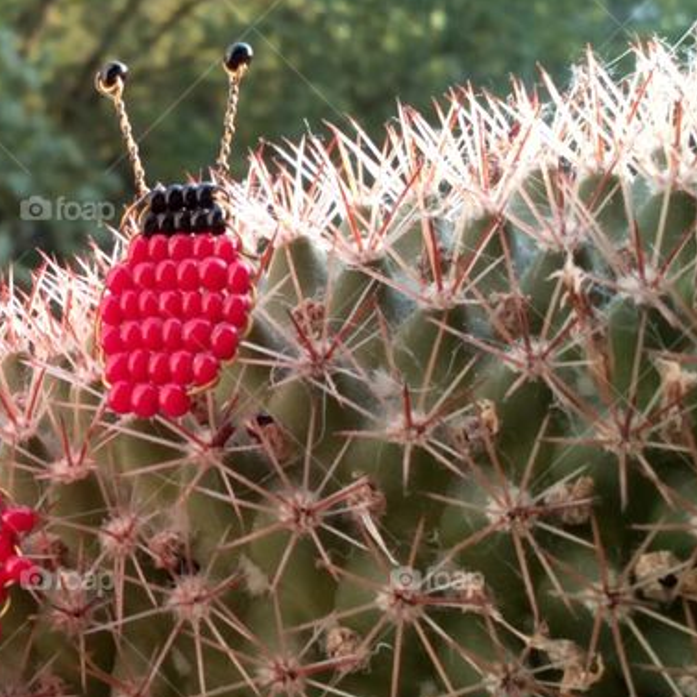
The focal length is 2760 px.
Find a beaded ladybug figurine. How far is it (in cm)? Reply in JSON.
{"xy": [172, 276], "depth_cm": 28.8}
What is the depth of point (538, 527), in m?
0.267
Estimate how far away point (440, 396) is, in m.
0.272
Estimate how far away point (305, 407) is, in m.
0.279
